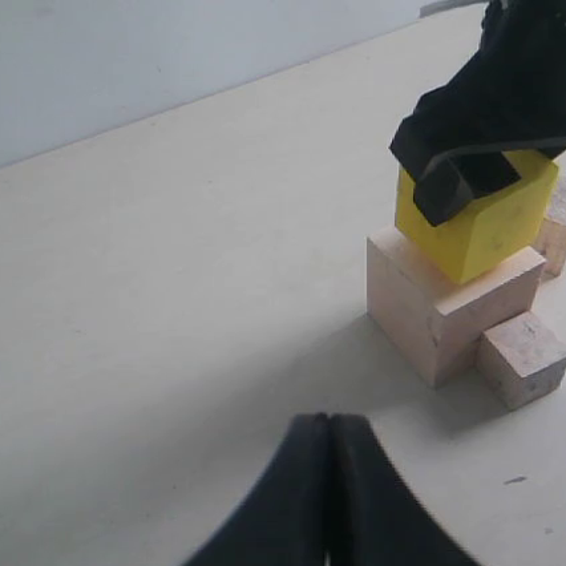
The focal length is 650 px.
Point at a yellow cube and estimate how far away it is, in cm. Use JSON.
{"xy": [500, 222], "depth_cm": 34.7}
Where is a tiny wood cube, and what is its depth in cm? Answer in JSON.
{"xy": [521, 362], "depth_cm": 40.1}
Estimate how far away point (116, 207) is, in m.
0.565
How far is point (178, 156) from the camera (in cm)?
60.9
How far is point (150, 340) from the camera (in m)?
0.472
